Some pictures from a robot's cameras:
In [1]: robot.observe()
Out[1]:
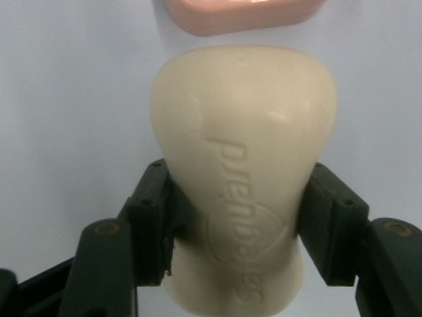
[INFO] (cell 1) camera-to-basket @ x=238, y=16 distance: 5.4 inches
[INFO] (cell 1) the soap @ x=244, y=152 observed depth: 3.0 inches
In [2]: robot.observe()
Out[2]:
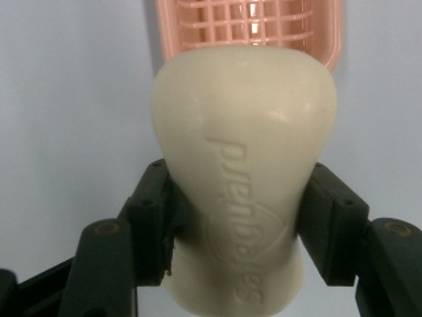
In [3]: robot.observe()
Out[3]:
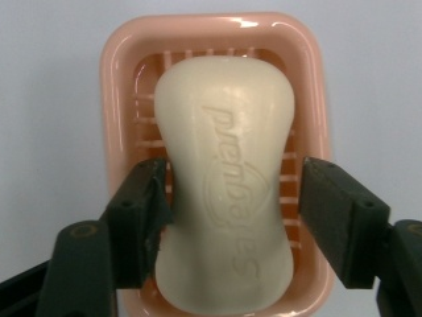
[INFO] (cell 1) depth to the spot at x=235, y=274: 3.4 inches
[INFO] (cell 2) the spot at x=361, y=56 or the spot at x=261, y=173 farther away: The spot at x=361, y=56
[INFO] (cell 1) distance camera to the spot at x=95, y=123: 6.3 inches
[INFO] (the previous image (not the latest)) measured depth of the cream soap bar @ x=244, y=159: 3.0 inches
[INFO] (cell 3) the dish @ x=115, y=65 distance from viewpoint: 4.7 inches
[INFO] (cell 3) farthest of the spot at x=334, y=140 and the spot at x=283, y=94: The spot at x=334, y=140
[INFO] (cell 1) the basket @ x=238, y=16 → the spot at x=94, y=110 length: 3.6 inches
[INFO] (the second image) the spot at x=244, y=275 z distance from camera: 3.4 inches
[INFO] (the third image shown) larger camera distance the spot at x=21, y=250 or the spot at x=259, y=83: The spot at x=21, y=250
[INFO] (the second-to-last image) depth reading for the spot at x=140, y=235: 2.8 inches
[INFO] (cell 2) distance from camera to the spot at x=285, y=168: 3.1 inches
